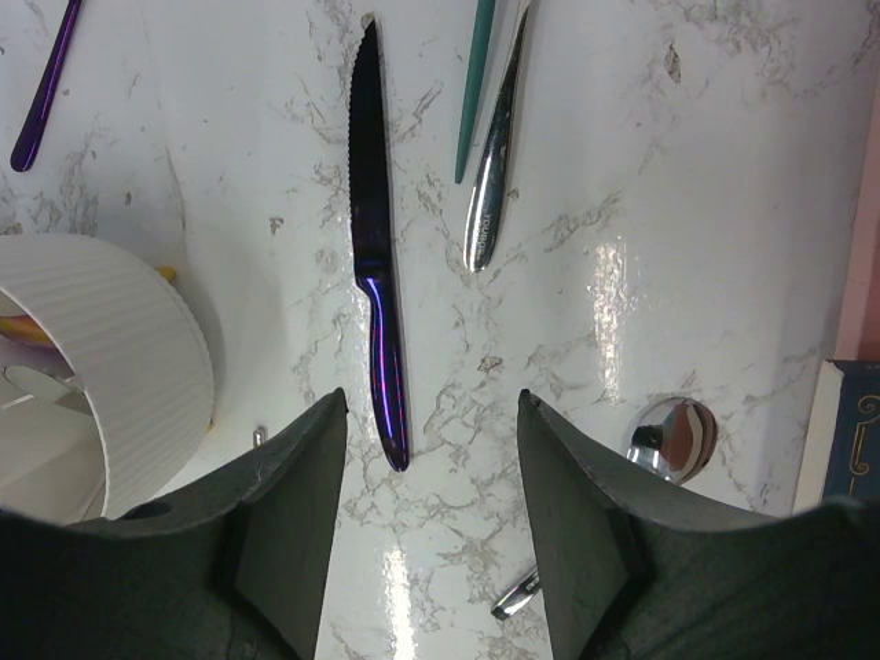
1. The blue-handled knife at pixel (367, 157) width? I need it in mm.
18mm
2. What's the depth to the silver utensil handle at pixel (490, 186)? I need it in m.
0.242m
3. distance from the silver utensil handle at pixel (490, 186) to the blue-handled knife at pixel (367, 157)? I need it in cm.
5.8cm
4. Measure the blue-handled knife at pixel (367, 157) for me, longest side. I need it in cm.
20.0cm
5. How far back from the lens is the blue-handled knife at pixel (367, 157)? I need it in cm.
24.8cm
